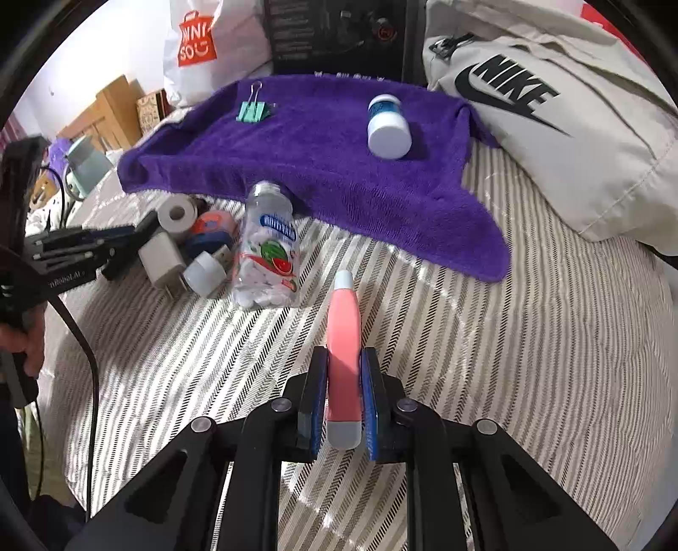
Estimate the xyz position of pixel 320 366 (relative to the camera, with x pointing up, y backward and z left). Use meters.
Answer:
(-0.031, -0.102, 0.010)

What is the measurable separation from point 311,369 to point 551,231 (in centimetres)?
22.2

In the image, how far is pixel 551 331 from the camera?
132 mm

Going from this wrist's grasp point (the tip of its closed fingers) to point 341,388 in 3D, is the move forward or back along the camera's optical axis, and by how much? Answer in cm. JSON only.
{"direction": "back", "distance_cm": 1.9}

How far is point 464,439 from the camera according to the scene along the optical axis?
6.5cm

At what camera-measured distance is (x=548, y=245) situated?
164 millimetres

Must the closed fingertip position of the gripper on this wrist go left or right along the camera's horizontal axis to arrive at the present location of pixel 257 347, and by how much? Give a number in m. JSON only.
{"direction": "left", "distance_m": 0.050}

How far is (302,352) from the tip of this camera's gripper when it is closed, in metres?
0.025

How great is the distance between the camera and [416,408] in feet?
0.247

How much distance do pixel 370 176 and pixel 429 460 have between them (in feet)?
0.631

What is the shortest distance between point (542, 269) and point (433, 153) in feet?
0.458

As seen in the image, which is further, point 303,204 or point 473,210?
point 303,204

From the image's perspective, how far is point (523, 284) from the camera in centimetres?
14.9

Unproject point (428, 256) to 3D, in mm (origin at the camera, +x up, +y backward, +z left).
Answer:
(20, -155, -52)

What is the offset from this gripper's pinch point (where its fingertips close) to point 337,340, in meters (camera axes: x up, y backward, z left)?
(0.013, 0.010, 0.004)

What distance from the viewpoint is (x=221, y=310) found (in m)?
0.150

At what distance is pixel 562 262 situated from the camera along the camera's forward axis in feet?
0.513

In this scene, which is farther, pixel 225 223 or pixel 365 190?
pixel 225 223

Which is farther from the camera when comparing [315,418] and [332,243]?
[332,243]

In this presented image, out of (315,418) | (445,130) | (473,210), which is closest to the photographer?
(315,418)

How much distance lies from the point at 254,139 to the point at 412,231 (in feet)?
0.661

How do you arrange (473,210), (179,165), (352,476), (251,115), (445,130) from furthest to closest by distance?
(251,115) → (445,130) → (179,165) → (473,210) → (352,476)

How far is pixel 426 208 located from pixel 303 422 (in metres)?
0.119

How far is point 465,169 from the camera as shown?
20.6cm

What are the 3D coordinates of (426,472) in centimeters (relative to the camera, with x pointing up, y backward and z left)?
(-4.5, -5.0, -2.0)

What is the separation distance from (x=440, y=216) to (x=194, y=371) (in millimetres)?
168

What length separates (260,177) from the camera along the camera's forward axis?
0.531ft
